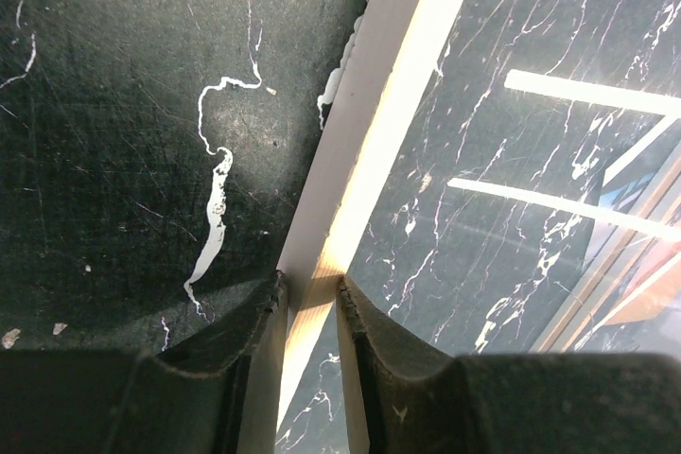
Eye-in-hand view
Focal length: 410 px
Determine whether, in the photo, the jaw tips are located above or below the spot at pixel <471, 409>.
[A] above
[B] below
[A] above

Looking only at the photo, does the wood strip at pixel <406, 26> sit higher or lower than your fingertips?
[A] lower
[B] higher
[B] higher

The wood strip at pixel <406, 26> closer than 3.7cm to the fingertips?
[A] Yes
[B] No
[B] No

